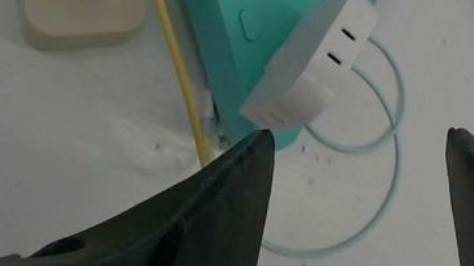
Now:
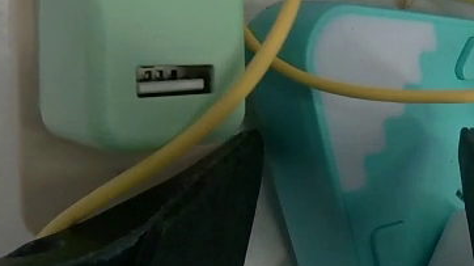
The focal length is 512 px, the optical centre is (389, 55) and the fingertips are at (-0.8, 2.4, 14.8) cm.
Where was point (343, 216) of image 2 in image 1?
[218, 0]
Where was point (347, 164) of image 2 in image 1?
out of view
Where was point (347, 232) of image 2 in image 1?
[221, 9]
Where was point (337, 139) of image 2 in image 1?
out of view
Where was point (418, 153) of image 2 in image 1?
out of view
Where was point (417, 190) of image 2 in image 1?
out of view
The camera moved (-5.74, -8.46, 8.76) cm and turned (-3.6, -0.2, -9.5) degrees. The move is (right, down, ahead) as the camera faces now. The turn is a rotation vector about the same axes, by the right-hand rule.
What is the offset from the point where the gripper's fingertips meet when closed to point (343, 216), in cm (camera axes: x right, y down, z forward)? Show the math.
Same point in image 1: (218, 0)
Lens distortion: small
Corrected for the turn = (218, 0) rotated by (3.6, 0.2, 9.5) degrees = (232, -60)
Parallax in y = -60 - 216 = -276 px
Pixels from centre = -60 - 55 = -115 px
Depth = (focal length × move down - pixels from centre × move ahead) / parallax = (512 × (-8.46) - (-115) × 8.76) / (-276) = (-4331.52 - (-1007.4)) / (-276) = -3324.12 / (-276) = 12.0 cm
Right of the camera = (x - centre x) × depth / focal length = (343 - 389) × 12.0 / 512 = -1.1 cm
Down from the camera = (y - centre y) × depth / focal length = (216 - 55) × 12.0 / 512 = 3.8 cm
From the fingertips = (right, down, depth) - fingertips = (-1.1, 3.8, 12.0) - (-0.8, 2.4, 14.8) = (-0.3, 1.4, -2.8) cm
Between the fingers? maybe
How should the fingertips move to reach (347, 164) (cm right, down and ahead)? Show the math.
Same point in image 1: out of view, so can't triangulate
Estimated depth ≈ 13.0 cm
Right of the camera = (x - centre x) × depth / focal length = (347 - 389) × 13.0 / 512 = -1.1 cm
Down from the camera = (y - centre y) × depth / focal length = (164 - 55) × 13.0 / 512 = 2.8 cm
From the fingertips = (right, down, depth) - fingertips = (-1.1, 2.8, 13.0) - (-0.8, 2.4, 14.8) = (-0.3, 0.4, -1.8) cm
Between the fingers? maybe
